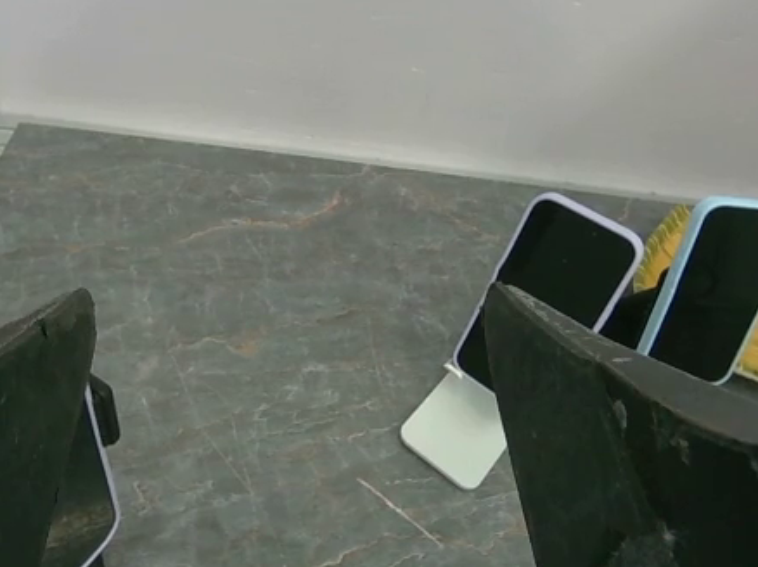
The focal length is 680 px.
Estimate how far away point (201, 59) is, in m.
0.703
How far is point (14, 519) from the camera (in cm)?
10.7
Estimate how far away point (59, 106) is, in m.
0.740
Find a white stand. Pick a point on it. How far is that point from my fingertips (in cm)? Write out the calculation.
Where the fingertips would meet: at (289, 305), depth ≈ 14.9 cm
White stand: at (454, 429), depth ≈ 49.9 cm
Forward = object depth − fingertip depth = 49.9 − 14.9 = 35.0 cm
Right of the fingertips ≈ 11.7 cm
Down from the fingertips ≈ 13.6 cm
Straight-line distance = √(forward² + right² + down²) = √(35.0² + 11.7² + 13.6²) = 39.3 cm
